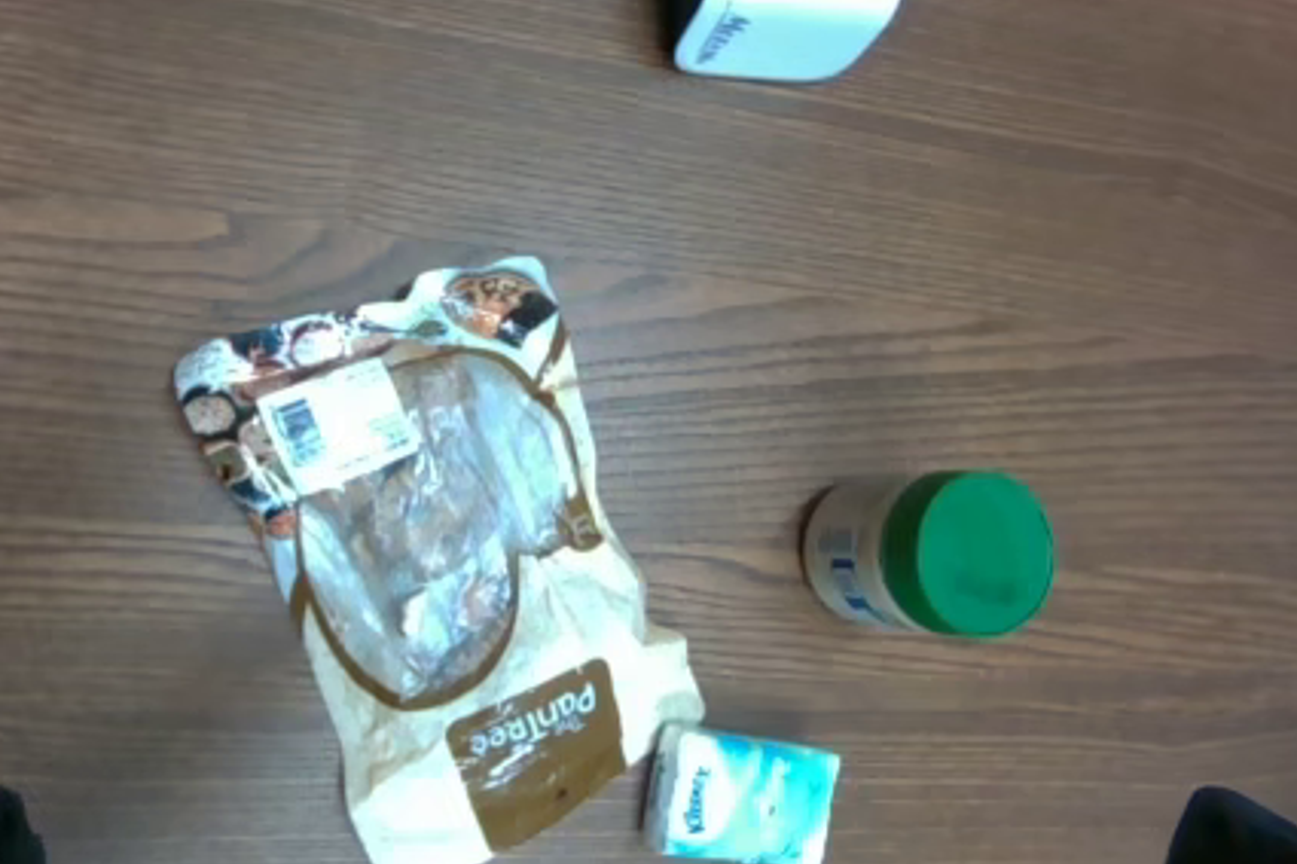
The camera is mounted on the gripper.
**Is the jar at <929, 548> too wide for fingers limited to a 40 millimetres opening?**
yep

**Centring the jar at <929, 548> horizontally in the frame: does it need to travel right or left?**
left

